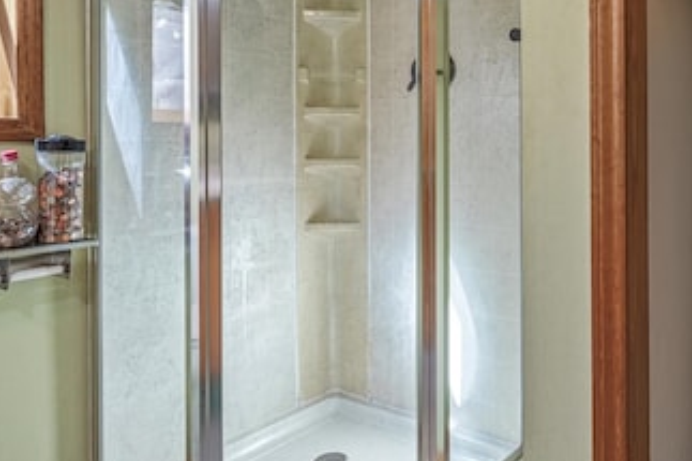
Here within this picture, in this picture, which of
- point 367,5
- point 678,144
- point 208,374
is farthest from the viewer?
point 367,5

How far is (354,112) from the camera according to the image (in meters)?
2.33

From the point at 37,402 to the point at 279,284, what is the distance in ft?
2.52

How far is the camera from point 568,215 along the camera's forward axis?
949 mm

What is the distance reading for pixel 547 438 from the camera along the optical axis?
105cm

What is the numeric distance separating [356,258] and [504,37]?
104 centimetres

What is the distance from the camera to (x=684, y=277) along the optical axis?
52.8 inches

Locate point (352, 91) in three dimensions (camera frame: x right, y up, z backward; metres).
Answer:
(0.04, 0.55, -2.31)

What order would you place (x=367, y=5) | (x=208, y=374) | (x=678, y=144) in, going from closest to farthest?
(x=678, y=144) < (x=208, y=374) < (x=367, y=5)

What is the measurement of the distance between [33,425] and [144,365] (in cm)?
29

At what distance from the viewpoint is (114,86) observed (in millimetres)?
1941

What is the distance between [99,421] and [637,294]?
5.58 ft

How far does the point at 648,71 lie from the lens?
99 cm

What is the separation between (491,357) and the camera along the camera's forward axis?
2126mm

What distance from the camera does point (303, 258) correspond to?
2435 mm

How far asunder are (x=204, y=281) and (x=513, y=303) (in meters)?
1.00

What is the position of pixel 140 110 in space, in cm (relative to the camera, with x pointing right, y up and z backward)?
(-60, 38, -194)

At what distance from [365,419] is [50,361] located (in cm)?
104

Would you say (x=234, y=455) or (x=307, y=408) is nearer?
(x=234, y=455)

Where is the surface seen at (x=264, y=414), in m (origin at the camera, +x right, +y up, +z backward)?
(-0.25, -0.62, -2.29)

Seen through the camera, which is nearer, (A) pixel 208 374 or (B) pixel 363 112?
(A) pixel 208 374

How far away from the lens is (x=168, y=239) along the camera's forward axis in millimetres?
1902

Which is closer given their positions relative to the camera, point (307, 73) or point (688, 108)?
point (688, 108)
